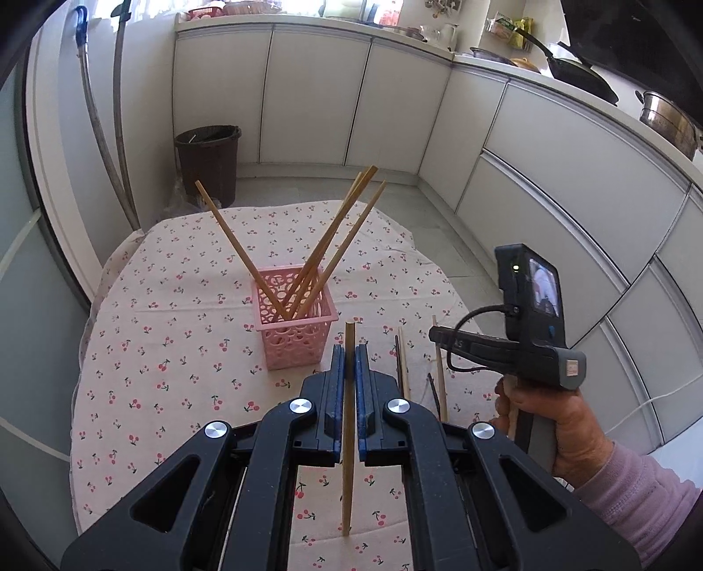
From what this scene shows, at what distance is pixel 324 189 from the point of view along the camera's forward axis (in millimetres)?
1175

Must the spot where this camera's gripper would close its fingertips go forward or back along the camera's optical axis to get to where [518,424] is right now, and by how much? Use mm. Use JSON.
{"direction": "forward", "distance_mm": 32}

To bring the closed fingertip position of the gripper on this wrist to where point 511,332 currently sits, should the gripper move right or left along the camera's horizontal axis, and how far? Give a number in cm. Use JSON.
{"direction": "right", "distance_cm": 11.8}

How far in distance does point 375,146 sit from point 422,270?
0.92m

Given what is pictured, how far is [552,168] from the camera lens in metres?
0.59

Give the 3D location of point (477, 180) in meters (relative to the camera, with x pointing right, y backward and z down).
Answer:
(0.492, -0.918, -0.416)

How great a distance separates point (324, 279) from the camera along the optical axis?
0.27 m

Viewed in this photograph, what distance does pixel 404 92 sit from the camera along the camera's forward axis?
0.96m

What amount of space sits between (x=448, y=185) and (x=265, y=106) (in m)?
0.86

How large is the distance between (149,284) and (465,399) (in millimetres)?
495

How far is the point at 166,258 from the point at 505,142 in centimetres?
103.6

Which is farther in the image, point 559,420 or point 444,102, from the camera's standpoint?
point 444,102

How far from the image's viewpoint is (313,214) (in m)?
0.53

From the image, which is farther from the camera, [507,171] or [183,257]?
[507,171]

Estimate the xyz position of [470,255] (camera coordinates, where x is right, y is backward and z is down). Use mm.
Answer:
(490, -1038, -128)

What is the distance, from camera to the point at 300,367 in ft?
1.02

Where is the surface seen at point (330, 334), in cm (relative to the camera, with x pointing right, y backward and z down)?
(-2.8, -35.2, 6.3)

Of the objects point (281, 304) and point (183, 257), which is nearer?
point (281, 304)

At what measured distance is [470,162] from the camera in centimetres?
93.5

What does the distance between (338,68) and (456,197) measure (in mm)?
748

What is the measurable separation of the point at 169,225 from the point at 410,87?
1.11m

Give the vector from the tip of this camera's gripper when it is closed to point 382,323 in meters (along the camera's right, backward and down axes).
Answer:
(0.043, -0.251, 0.017)

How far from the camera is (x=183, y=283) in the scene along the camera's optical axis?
0.35m

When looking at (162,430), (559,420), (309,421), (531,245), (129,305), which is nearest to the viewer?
(309,421)

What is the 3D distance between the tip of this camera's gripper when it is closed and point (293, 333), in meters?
0.14

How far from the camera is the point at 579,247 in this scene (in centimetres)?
54.4

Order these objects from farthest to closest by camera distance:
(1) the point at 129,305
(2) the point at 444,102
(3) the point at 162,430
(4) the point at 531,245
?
(2) the point at 444,102
(4) the point at 531,245
(1) the point at 129,305
(3) the point at 162,430
